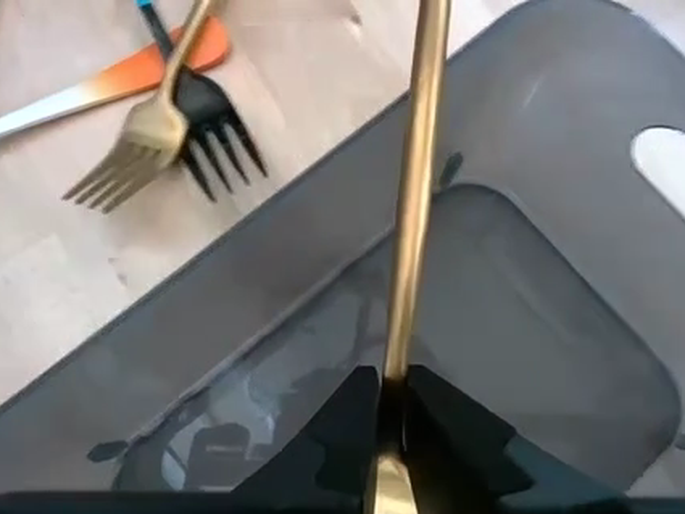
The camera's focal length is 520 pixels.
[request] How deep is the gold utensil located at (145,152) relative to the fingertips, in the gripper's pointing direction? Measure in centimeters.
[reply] 9.8 cm.
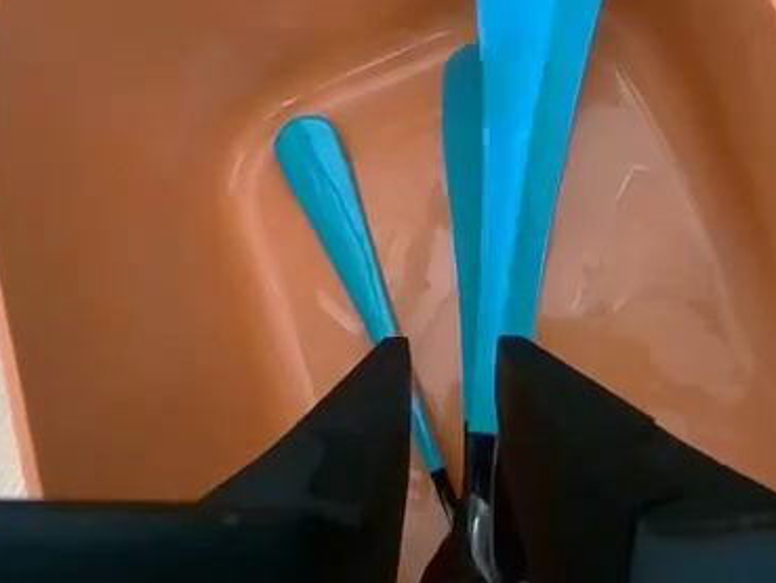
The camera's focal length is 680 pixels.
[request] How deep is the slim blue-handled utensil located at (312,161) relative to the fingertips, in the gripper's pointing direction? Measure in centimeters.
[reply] 7.8 cm.
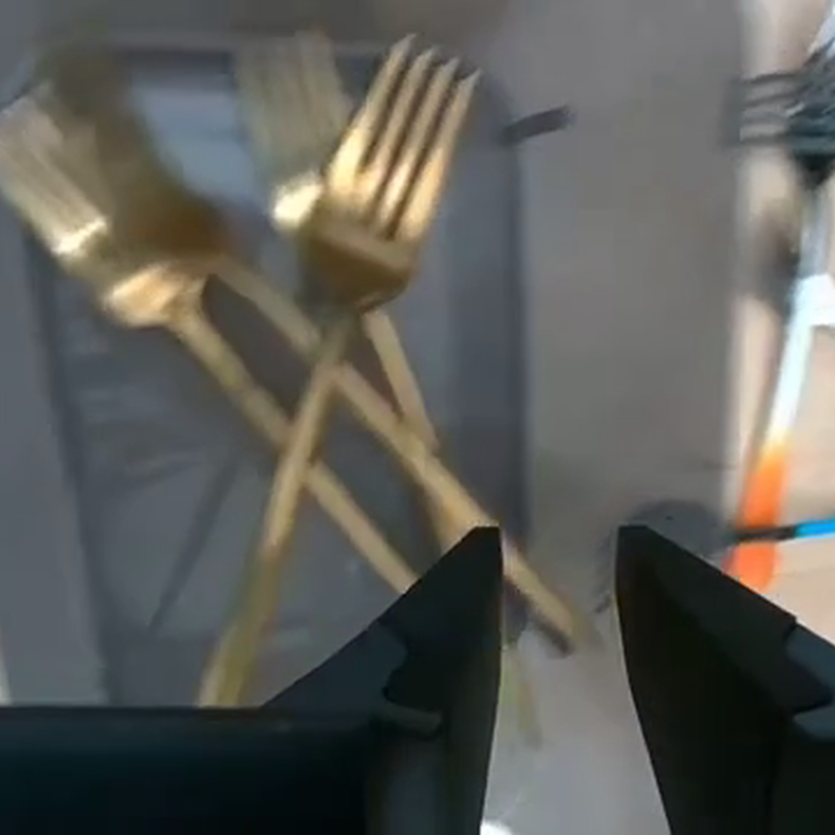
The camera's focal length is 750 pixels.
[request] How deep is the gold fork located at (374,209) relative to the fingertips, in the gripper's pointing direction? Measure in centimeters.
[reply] 9.1 cm.
